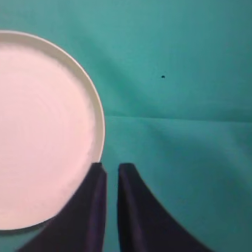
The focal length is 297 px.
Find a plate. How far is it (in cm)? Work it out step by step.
Pixel: (9, 131)
Edge pixels: (11, 31), (11, 229)
Apparent size = 229 - 31 = 198 px
Real size ≈ 19.8 cm
Distance from the camera = focal length × real size / apparent size = 297 × 19.8 / 198 = 29.7 cm
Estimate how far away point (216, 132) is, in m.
0.328
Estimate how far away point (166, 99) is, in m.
0.327
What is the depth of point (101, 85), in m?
0.323
